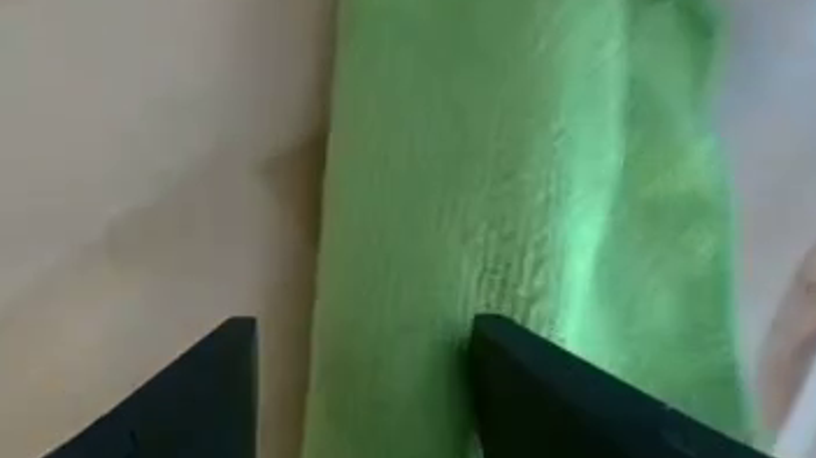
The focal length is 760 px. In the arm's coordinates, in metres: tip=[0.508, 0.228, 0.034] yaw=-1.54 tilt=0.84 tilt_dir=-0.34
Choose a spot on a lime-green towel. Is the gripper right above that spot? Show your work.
Lime-green towel: at (528, 194)
Where the gripper would land: (329, 368)
Error right in the picture ≈ 0.031 m
Error up in the picture ≈ 0.030 m
Picture right, in the arm's axes = (cos(yaw), sin(yaw)) = (cos(-1.54), sin(-1.54)) = (0.031, -1.000)
Picture up, in the arm's axes = (-sin(yaw), cos(yaw)) = (1.000, 0.031)
Move = error right × picture right + error up × picture up = 0.031 × (0.031, -1.000) + 0.030 × (1.000, 0.031) = (0.031, -0.030) m
Target = tip + move = (0.508, 0.228) + (0.031, -0.030) = (0.539, 0.198) m
Distance to move = √(0.031² + (-0.030)²) = 0.043 m
Lined up (within 0.02 m)? 0.043 ≥ 0.02, so no
